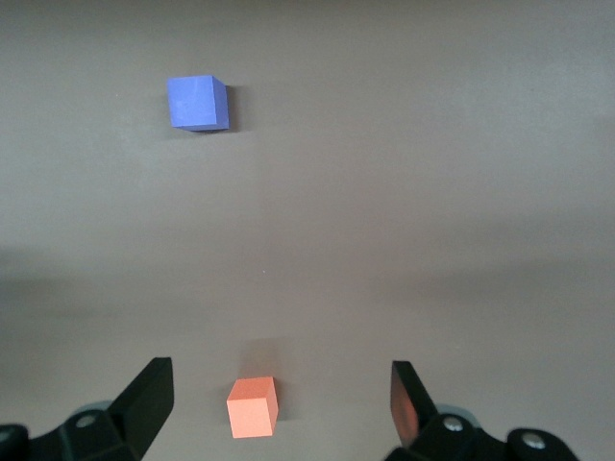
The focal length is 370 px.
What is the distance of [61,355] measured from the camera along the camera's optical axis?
1.996ft

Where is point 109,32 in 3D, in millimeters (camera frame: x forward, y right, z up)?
(513, -280, 279)

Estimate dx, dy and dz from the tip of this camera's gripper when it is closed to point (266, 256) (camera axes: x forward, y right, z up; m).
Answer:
(0.398, -0.054, 0.022)

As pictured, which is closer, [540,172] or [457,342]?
[540,172]

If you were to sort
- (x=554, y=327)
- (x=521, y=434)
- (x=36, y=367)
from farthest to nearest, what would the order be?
(x=36, y=367)
(x=554, y=327)
(x=521, y=434)

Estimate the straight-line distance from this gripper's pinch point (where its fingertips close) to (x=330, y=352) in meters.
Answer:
0.443

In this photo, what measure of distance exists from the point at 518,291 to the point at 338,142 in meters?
0.348

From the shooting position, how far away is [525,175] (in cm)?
52.2

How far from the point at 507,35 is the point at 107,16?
546mm

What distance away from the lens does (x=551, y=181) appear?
52.1 cm

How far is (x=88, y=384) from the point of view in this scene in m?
0.616

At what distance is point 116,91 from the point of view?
527 millimetres

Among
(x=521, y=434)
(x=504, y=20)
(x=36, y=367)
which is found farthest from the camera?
(x=36, y=367)

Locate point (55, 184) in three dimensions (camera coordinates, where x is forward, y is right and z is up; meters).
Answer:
(0.556, -0.384, 0.071)

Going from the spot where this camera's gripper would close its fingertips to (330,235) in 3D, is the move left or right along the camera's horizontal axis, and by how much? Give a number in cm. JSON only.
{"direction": "right", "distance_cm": 4.0}

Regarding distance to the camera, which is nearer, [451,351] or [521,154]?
[521,154]

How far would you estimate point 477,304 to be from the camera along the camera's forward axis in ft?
1.835

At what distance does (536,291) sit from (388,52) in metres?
0.409

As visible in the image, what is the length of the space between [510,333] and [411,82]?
40.3 cm

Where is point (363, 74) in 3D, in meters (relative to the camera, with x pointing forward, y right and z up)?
(0.508, 0.074, 0.216)

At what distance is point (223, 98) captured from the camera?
1.653ft

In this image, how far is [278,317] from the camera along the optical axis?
0.578m

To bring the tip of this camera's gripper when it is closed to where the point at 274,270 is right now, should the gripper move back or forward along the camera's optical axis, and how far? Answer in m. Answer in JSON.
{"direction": "forward", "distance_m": 0.401}

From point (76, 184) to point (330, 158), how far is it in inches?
15.04

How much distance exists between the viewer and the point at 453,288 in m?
0.557

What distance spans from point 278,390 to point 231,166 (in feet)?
1.193

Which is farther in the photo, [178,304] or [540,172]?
[178,304]
